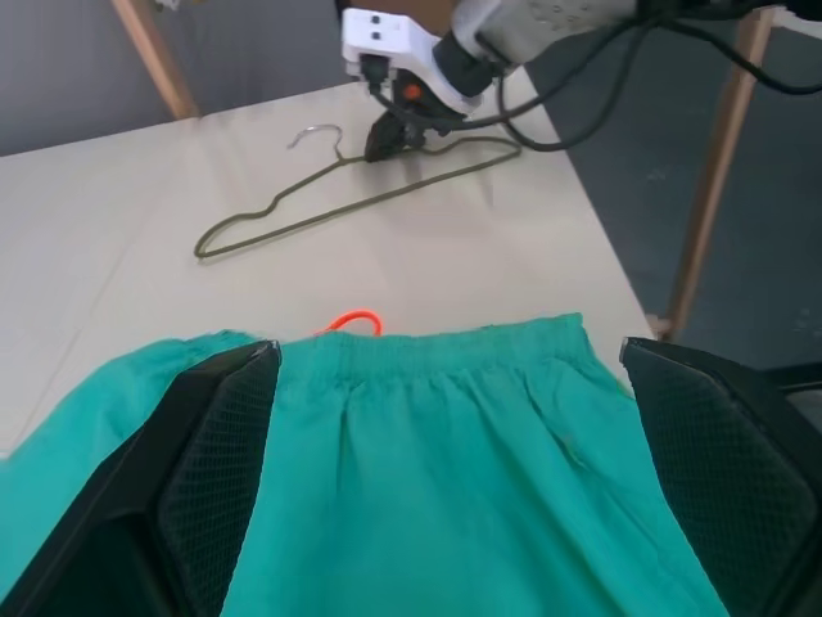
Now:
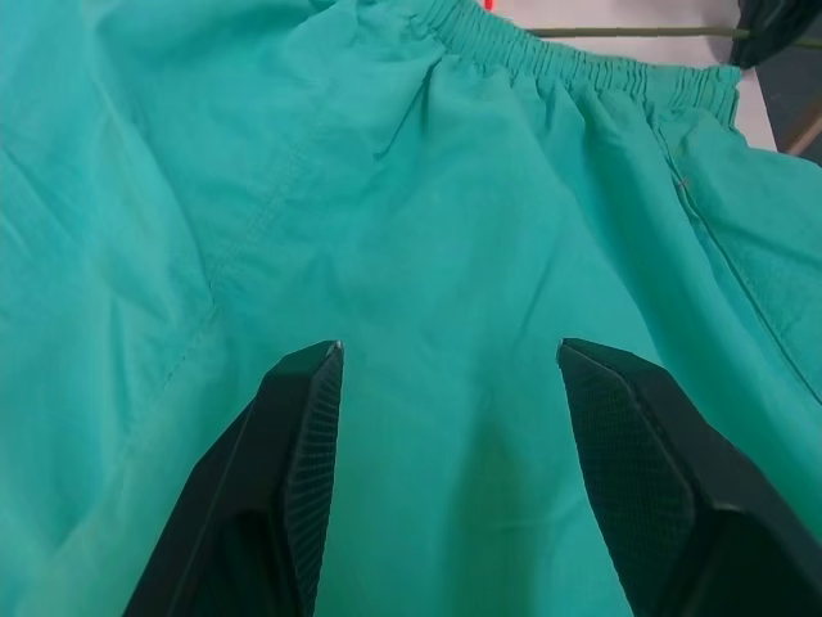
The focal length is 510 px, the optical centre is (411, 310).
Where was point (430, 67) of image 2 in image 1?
[342, 412]
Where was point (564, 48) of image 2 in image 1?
[443, 337]
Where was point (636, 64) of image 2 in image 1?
[502, 331]
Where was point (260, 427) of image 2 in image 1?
on the gripper
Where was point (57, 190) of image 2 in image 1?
out of view
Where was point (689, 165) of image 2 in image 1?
[563, 423]
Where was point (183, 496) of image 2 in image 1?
on the gripper
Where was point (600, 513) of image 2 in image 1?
on the gripper
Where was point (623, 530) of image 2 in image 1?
on the gripper
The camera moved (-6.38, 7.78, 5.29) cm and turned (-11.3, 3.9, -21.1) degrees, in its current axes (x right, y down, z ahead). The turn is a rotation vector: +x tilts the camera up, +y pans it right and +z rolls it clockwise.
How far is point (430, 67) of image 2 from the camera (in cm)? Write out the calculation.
Match in image 1: (342, 412)
Lens distortion: small
Corrected for the turn = (342, 412) rotated by (11.3, -3.9, 21.1) degrees = (294, 275)
Parallax in y = 275 - 67 = 208 px
Pixels from centre = 275 - 310 = -35 px
Depth = (focal length * move down - pixels from centre * move ahead) / parallax = (510 * 7.78 - (-35) * 5.29) / 208 = (3967.8 - (-185.15)) / 208 = 4152.95 / 208 = 20.0 cm
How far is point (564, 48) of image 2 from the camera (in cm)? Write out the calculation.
Match in image 1: (443, 337)
Lens distortion: small
Corrected for the turn = (443, 337) rotated by (11.3, -3.9, 21.1) degrees = (416, 242)
Parallax in y = 242 - 48 = 194 px
Pixels from centre = 242 - 310 = -68 px
Depth = (focal length * move down - pixels from centre * move ahead) / parallax = (510 * 7.78 - (-68) * 5.29) / 194 = (3967.8 - (-359.72)) / 194 = 4327.52 / 194 = 22.3 cm
